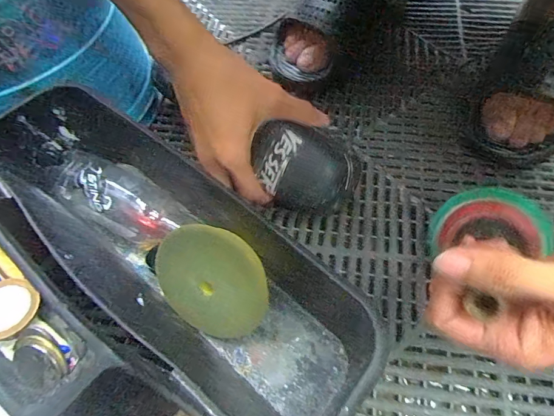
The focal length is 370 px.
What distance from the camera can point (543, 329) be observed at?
175 mm

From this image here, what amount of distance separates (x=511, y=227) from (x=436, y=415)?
0.160 m

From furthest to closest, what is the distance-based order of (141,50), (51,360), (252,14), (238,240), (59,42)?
(252,14)
(141,50)
(59,42)
(238,240)
(51,360)

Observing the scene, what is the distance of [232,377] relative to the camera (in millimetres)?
309

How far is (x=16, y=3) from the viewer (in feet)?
1.011

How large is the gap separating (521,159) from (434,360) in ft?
0.757

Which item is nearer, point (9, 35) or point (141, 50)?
point (9, 35)

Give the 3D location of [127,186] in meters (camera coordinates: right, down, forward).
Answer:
(-0.155, -0.023, 0.397)

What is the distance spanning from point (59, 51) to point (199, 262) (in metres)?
0.232

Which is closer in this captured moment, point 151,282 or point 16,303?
point 16,303

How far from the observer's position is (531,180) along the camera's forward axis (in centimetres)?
37.6

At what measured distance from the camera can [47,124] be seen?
358 millimetres

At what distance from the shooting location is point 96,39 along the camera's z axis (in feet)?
1.225

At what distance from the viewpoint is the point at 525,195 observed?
37.1cm

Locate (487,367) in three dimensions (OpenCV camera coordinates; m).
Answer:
(0.177, 0.134, 0.298)

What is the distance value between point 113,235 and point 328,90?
302 mm

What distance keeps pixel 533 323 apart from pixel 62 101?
16.03 inches

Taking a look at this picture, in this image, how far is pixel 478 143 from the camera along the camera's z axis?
39.4cm

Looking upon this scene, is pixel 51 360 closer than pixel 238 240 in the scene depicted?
Yes

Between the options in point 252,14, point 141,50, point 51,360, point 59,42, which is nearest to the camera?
point 51,360

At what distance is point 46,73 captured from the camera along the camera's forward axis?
1.143 feet

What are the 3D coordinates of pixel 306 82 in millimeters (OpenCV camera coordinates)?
(38, -158, 462)

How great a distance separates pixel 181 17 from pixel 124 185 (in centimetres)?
18.9
